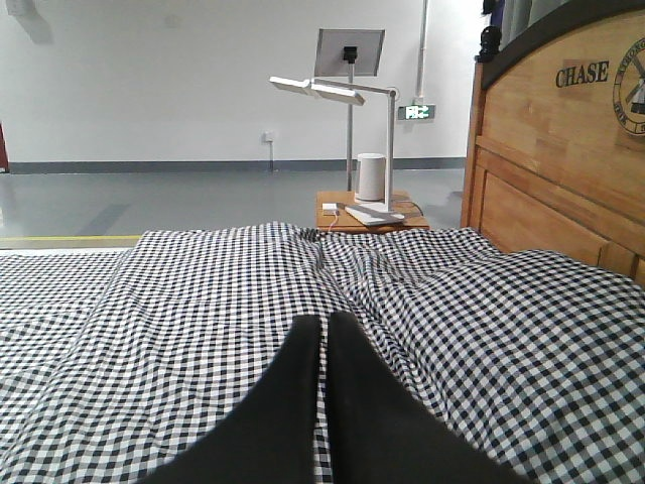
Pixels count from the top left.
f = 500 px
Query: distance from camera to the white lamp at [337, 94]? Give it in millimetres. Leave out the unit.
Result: 1508
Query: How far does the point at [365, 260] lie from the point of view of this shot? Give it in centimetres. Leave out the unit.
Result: 126
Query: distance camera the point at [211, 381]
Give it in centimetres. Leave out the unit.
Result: 75
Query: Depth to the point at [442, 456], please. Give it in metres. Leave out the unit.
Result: 0.06
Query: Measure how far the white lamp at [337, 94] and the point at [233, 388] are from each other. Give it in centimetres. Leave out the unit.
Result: 102
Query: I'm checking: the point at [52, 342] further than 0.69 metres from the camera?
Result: yes
